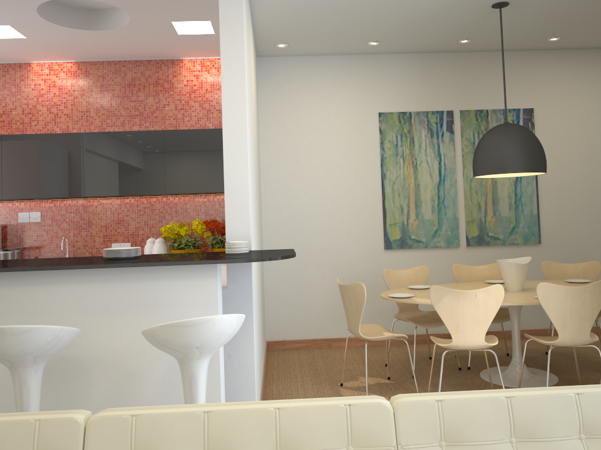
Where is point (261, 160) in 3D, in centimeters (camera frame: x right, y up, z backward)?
(-42, 70, -593)

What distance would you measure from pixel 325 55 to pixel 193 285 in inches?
153

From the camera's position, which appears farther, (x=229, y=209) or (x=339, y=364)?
(x=339, y=364)

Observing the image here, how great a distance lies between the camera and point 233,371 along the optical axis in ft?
11.4

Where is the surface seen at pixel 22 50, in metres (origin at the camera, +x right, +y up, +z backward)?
(-2.82, 1.76, -5.45)

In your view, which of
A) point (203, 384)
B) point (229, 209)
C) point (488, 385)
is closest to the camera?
point (203, 384)

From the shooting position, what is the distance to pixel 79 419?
1.41 meters

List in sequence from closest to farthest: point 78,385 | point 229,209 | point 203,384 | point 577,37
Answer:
point 203,384, point 78,385, point 229,209, point 577,37

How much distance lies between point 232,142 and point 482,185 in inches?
139

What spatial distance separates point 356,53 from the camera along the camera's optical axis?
5.95 metres

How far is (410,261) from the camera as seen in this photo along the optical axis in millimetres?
6010

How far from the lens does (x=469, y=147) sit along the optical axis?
19.7ft

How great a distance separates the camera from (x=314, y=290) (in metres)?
5.97

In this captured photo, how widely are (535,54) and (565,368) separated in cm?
338

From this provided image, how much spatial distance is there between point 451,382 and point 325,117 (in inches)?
117

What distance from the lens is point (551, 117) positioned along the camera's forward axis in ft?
19.9

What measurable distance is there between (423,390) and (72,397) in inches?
108

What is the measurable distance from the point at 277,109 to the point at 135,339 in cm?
367

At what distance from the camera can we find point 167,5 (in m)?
4.41

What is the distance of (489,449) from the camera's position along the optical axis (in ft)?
4.67

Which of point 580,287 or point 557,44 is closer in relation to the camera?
point 580,287

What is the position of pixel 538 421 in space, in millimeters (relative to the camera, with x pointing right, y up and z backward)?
(611, -505, -1443)

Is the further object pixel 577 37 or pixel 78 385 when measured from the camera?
pixel 577 37
